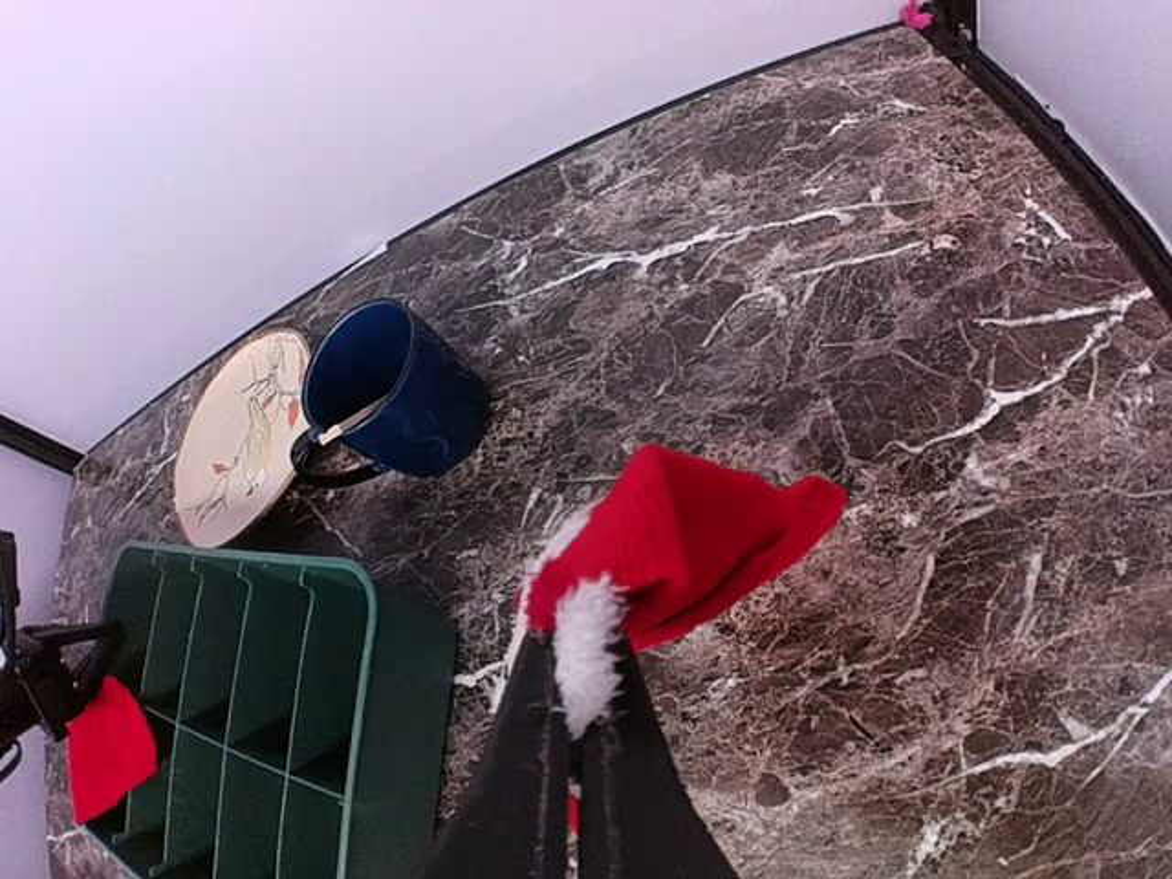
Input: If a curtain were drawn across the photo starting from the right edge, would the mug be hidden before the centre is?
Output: no
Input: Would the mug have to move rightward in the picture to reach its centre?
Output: yes
